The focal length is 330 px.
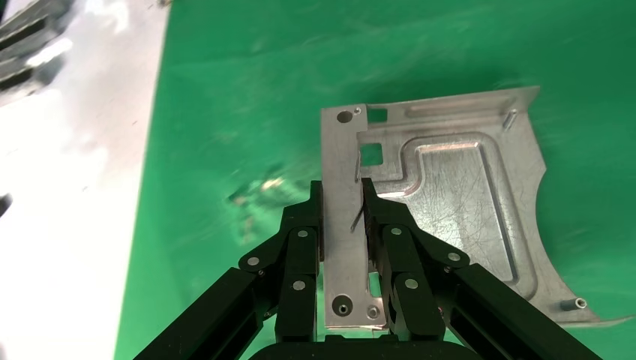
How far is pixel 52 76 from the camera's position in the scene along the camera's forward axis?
48.3 cm

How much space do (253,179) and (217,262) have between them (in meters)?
0.061

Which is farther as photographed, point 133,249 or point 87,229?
point 87,229

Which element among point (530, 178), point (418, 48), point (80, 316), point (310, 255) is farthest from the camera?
point (80, 316)

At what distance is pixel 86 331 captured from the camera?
343 millimetres

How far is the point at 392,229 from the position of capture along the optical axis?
117mm

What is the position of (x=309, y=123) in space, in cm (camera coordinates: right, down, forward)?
(-0.6, -4.1, 22.2)

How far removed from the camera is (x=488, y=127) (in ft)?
0.618

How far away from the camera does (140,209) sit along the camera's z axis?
0.250 meters

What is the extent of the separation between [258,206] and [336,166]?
83 mm

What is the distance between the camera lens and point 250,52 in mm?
251

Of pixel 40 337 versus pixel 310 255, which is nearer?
pixel 310 255

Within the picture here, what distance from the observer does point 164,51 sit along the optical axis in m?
0.276

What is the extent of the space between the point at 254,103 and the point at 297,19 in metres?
0.073

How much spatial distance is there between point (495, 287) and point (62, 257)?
1.499 ft

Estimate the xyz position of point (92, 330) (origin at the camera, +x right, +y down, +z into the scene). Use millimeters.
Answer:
(-239, 155, 341)

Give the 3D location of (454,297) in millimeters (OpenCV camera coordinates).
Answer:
(41, 34, 98)

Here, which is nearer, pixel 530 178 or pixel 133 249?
pixel 530 178

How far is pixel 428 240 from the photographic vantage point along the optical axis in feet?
0.368

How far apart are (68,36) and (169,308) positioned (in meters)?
0.505

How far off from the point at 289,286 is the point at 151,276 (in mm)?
185

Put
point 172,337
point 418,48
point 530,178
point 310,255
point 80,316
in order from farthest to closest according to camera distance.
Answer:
point 80,316 > point 418,48 > point 530,178 > point 310,255 > point 172,337

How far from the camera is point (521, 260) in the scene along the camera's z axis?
0.159m
